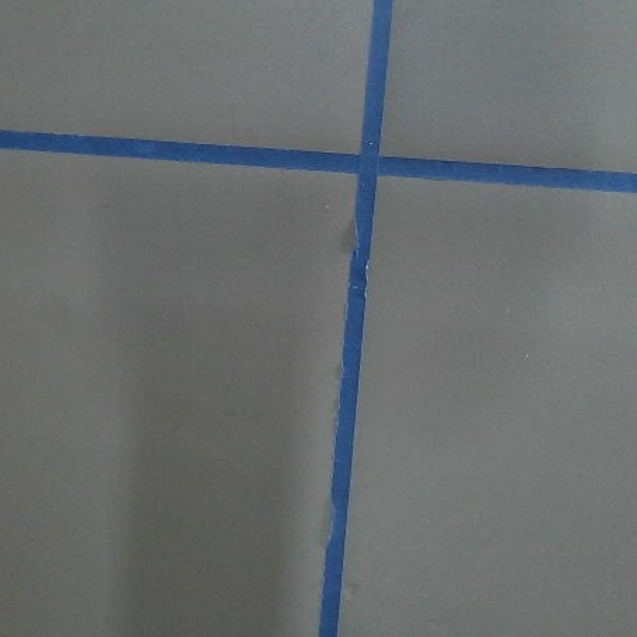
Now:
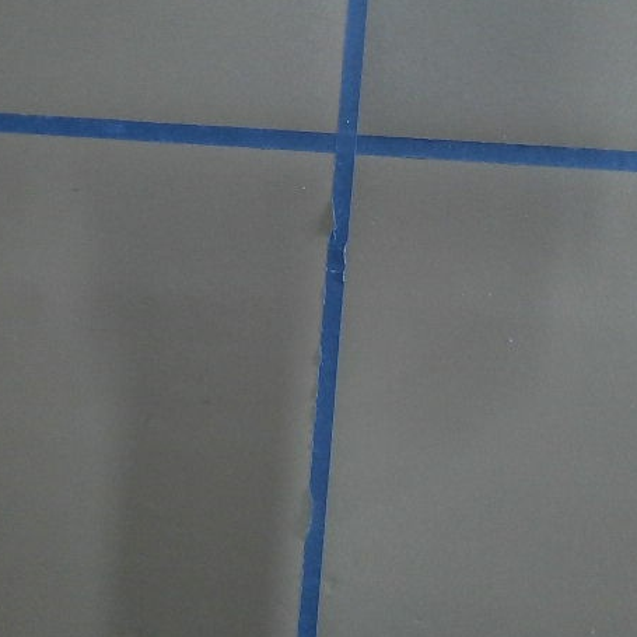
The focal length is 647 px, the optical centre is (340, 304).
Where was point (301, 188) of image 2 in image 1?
[325, 207]
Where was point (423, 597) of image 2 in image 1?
[440, 603]
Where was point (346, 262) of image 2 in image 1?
[368, 279]
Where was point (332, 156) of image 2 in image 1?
[355, 176]
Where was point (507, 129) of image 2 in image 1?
[524, 152]
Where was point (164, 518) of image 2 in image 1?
[189, 525]
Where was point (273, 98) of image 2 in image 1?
[299, 120]
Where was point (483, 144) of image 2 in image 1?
[501, 166]
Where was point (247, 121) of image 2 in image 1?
[273, 142]
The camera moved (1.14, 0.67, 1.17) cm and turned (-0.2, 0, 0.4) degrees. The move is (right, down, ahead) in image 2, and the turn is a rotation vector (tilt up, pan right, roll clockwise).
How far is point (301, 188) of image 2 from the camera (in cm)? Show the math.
Match in image 1: (325, 207)
Lens distortion: small
With the camera's turn undone = (325, 207) rotated by (0.2, 0, -0.4) degrees = (324, 205)
Shift in x = 324 - 301 = 23 px
Pixels from centre = 324 - 340 = -16 px
Depth = (focal length * move right - pixels from centre * move ahead) / shift = (647 * 1.14 - (-16) * 1.17) / 23 = (737.58 - (-18.72)) / 23 = 756.3 / 23 = 32.9 cm
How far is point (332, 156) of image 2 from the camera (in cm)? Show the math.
Match in image 1: (355, 176)
Lens distortion: small
With the camera's turn undone = (355, 176) rotated by (0.2, 0, -0.4) degrees = (354, 174)
Shift in x = 354 - 332 = 22 px
Pixels from centre = 354 - 340 = 14 px
Depth = (focal length * move right - pixels from centre * move ahead) / shift = (647 * 1.14 - 14 * 1.17) / 22 = (737.58 - 16.38) / 22 = 721.2 / 22 = 32.8 cm
